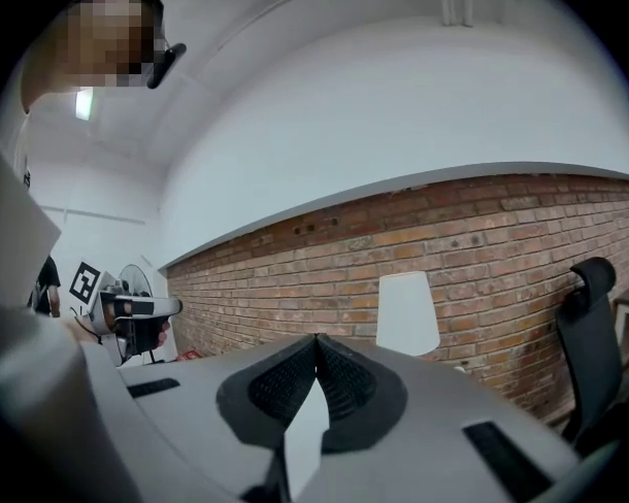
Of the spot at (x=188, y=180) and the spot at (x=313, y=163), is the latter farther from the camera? no
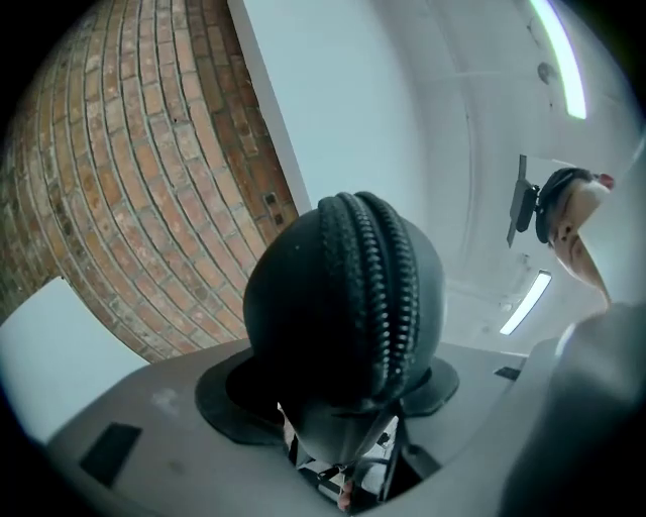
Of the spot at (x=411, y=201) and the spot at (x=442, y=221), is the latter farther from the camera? yes
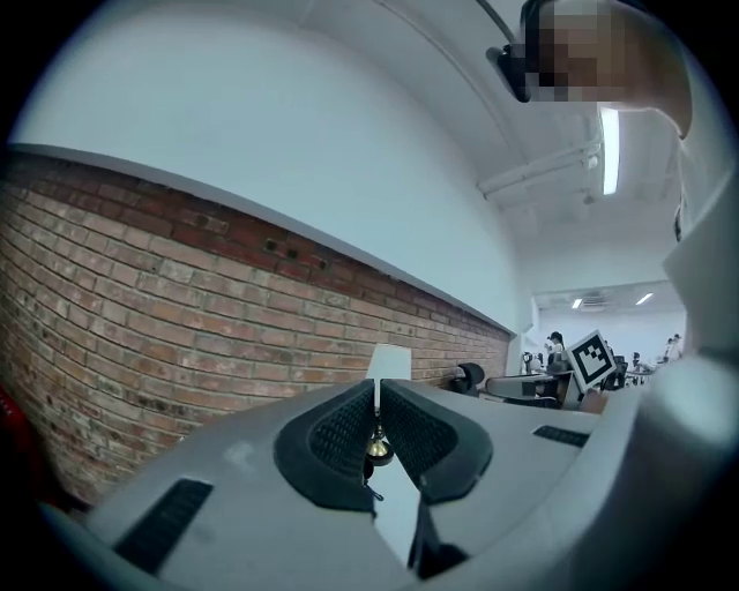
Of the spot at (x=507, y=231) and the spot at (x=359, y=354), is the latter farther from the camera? no
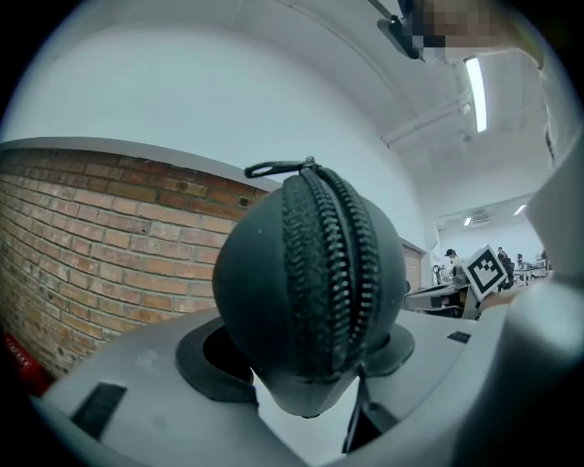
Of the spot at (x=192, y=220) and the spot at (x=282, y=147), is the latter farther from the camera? yes
